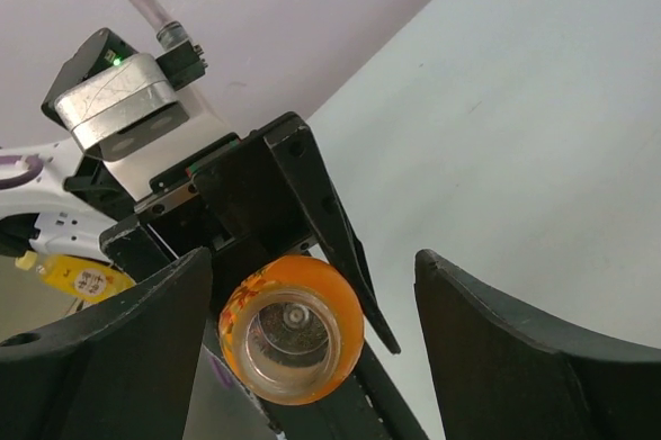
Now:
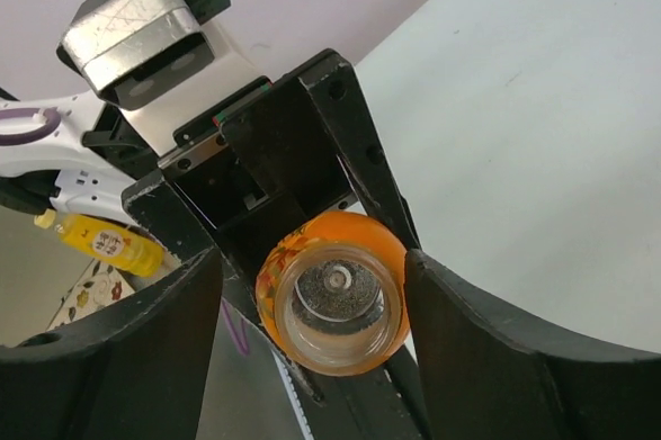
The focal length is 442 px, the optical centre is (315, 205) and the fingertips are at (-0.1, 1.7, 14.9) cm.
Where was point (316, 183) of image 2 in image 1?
[280, 226]
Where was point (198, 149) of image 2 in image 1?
[172, 195]
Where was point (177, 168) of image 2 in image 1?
[152, 212]
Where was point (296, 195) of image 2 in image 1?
[261, 237]
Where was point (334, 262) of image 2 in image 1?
[289, 303]
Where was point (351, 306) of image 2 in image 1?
[309, 340]
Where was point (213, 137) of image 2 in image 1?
[185, 186]
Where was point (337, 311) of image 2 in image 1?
[296, 344]
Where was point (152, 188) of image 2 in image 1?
[128, 232]
